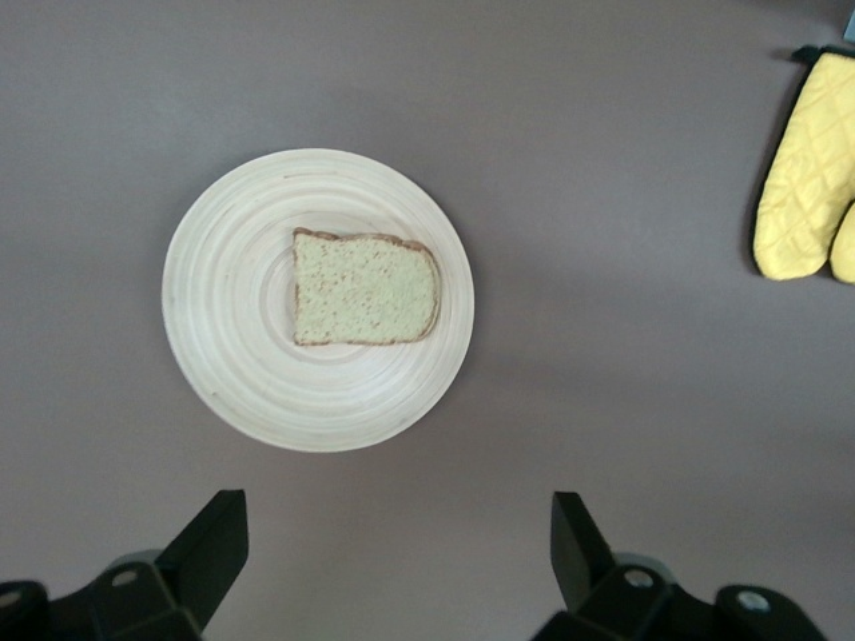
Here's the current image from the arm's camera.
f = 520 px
Left of the end effector or right of it, where's the plate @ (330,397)? Answer in a sentence.
Pretty sure it's left.
How much further along its pointing direction must the tool tip go to reach the level of the plate? Tell me briefly.
The plate: 38.7 cm.
